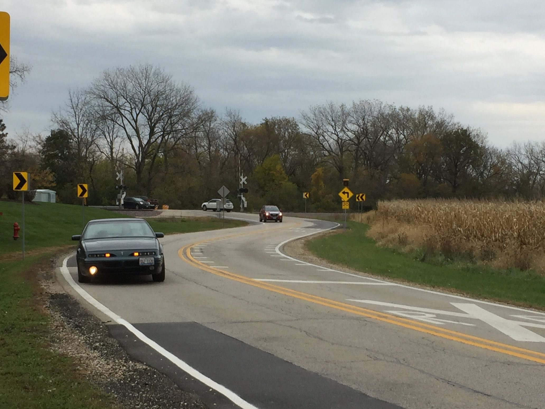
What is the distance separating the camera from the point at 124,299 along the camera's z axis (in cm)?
1238

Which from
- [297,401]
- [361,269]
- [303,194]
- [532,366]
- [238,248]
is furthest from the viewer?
[303,194]

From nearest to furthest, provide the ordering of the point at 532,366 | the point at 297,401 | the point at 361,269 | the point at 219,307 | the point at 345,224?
the point at 297,401, the point at 532,366, the point at 219,307, the point at 361,269, the point at 345,224

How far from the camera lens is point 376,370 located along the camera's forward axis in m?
7.02

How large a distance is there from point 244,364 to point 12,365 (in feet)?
8.14

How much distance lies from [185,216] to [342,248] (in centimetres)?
3475

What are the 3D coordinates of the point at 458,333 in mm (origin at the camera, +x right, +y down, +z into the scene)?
(2588, 1799, 9147)

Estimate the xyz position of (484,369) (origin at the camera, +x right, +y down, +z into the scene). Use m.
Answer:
(2.28, 1.78, 7.07)

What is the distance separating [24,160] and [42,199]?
8.58m

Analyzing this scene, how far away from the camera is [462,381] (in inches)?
259

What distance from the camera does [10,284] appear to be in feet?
48.1

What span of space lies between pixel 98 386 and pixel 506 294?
10820mm

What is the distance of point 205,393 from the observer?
613cm

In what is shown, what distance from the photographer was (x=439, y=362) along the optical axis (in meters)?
7.40

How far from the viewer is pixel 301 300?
12389 millimetres

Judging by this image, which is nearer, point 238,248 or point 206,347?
point 206,347

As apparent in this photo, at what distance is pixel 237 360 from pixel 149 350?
1.22 m

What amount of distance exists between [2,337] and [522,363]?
643cm

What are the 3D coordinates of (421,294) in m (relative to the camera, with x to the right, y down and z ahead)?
(3.14, 1.90, 13.86)

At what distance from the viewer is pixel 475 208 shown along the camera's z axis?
89.8 ft

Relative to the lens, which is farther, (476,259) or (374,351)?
(476,259)

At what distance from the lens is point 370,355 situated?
771 cm

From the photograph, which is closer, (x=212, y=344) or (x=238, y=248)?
(x=212, y=344)
